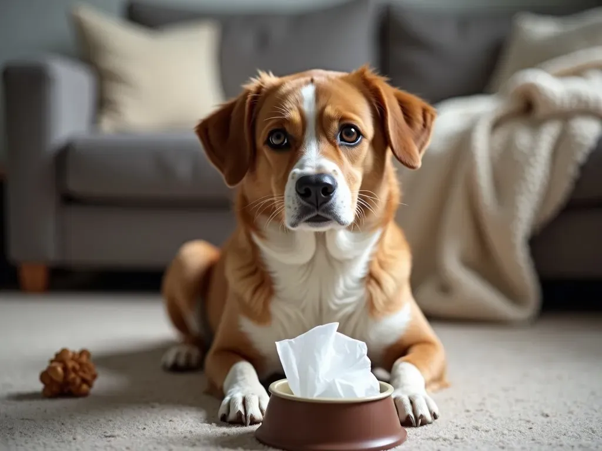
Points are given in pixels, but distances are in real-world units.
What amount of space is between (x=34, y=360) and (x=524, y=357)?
1377 mm

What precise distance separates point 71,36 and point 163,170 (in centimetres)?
195

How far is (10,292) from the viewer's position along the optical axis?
3396 millimetres

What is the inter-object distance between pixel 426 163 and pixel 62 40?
2830 mm

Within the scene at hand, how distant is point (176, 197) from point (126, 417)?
176 centimetres

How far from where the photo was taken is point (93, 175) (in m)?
3.11

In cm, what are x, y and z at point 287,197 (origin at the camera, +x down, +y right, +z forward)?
(-6, -3, 152)

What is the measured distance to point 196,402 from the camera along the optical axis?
62.4 inches

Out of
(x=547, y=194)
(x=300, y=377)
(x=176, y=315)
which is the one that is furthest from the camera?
(x=547, y=194)

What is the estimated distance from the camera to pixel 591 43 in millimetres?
3477

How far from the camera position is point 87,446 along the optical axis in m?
1.27

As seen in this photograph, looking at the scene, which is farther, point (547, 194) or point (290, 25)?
point (290, 25)

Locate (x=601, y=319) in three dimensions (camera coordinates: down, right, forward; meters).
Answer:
(0.35, 1.13, 2.74)

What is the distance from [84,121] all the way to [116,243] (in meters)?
0.78

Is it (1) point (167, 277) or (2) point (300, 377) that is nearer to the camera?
(2) point (300, 377)

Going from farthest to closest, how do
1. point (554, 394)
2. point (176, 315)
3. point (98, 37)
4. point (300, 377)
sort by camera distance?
point (98, 37), point (176, 315), point (554, 394), point (300, 377)

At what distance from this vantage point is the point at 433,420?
141 cm

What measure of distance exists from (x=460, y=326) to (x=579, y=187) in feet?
2.18

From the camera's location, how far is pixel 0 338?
235cm

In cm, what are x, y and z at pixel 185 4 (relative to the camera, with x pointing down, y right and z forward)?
(-138, -72, 459)

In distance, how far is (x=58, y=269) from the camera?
4.01m

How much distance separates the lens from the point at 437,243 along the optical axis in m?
2.81

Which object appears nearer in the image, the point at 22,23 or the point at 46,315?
the point at 46,315
